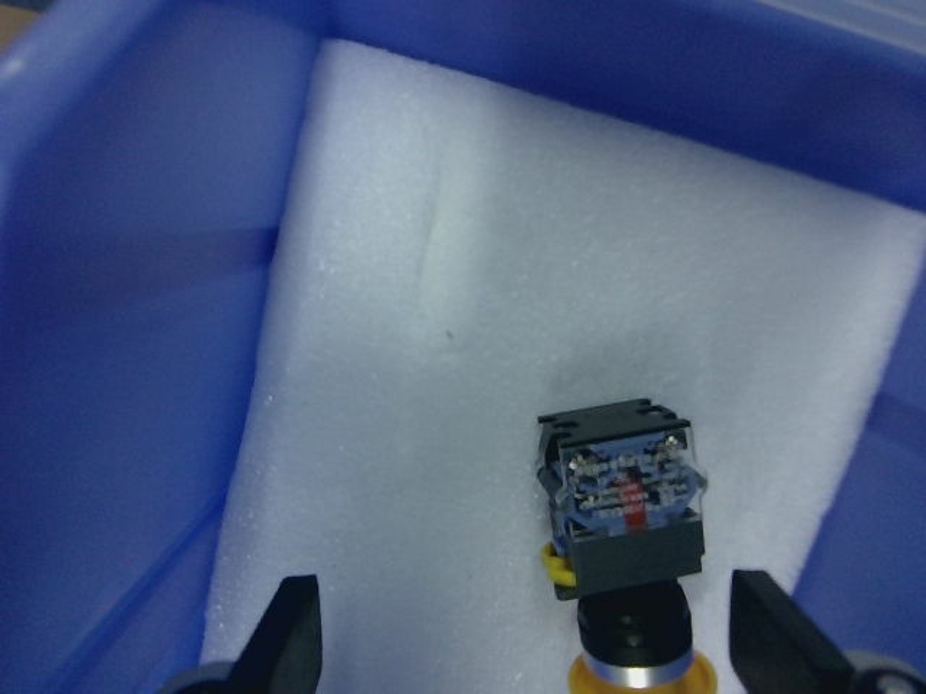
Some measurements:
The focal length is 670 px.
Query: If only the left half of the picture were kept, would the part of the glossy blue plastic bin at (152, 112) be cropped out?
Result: no
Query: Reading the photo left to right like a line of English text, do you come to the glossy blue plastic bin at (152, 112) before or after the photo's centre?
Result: before
